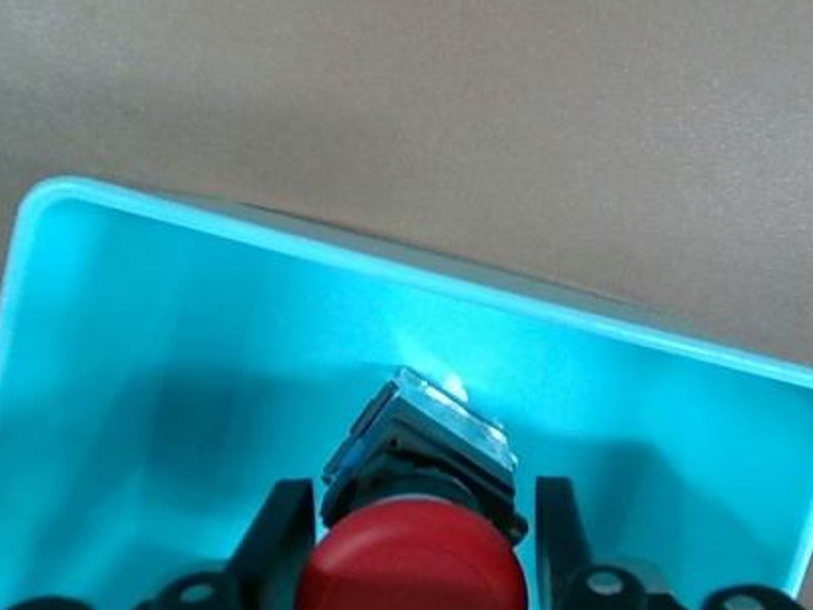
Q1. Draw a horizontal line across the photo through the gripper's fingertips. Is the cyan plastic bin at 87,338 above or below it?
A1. above

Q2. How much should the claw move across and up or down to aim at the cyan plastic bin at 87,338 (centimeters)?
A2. left: 6.4, up: 4.2

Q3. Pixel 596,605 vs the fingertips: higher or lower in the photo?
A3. lower

